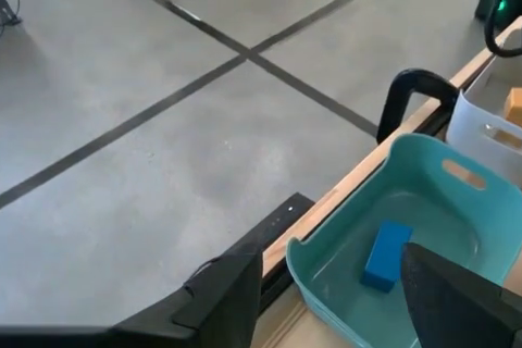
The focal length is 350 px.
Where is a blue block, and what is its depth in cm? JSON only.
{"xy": [382, 270], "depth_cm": 31.7}
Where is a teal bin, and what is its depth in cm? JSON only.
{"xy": [469, 219], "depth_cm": 36.7}
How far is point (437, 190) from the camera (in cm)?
37.7
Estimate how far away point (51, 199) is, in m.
1.387
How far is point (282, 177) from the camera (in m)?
1.469
